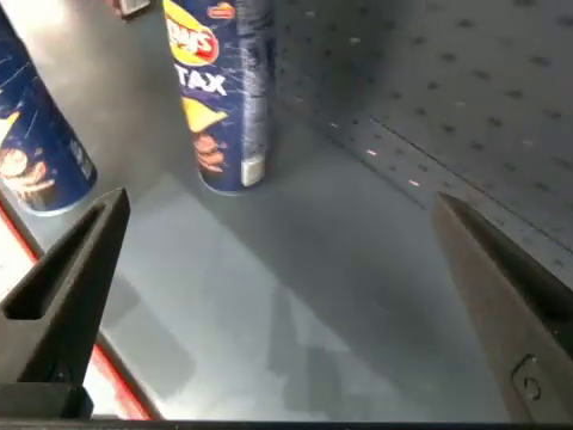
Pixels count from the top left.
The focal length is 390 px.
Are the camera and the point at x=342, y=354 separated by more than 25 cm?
Yes
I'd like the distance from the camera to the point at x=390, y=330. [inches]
13 in.
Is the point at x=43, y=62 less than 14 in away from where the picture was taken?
No
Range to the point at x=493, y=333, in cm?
9 cm, roughly.
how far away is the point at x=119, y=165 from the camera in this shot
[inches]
Close to 15 in.
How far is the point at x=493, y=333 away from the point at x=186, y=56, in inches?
9 in or so.
